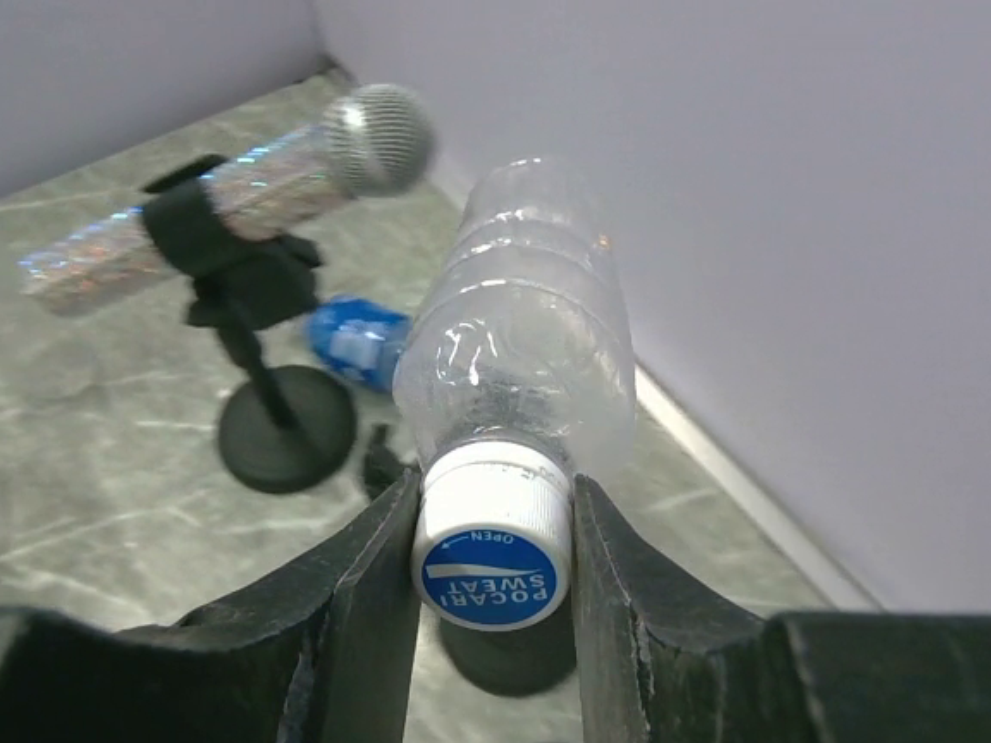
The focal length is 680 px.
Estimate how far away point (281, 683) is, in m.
0.061
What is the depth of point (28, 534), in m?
0.491
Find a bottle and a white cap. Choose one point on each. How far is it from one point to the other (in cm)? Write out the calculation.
Bottle: pixel (515, 377), depth ≈ 15.7 cm
White cap: pixel (492, 540), depth ≈ 12.0 cm
Offset across the image ≈ 3.1 cm
Depth offset = 15.7 − 12.0 = 3.7 cm
Total distance = √(offset across the image² + depth offset²) = √(3.1² + 3.7²) = 4.8 cm
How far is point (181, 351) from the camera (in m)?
0.574
